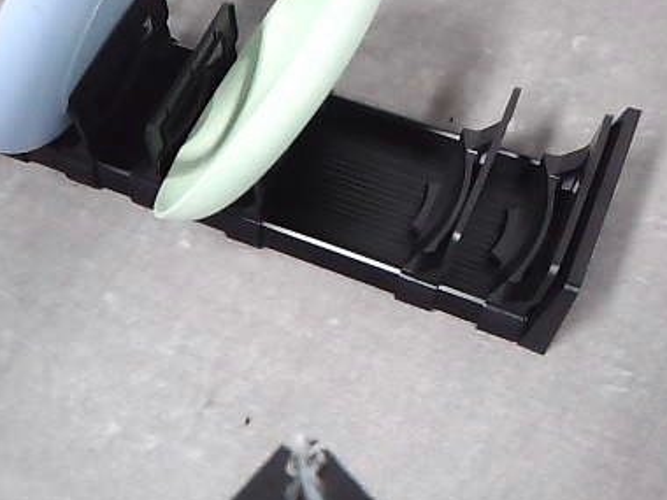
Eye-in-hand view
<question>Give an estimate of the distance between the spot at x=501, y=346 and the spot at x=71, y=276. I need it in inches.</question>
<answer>10.3 inches</answer>
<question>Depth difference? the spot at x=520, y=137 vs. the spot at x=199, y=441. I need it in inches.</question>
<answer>3.7 inches</answer>
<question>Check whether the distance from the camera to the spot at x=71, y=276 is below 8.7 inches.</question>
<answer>No</answer>
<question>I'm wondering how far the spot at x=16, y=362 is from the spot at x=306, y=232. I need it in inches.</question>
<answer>7.4 inches</answer>
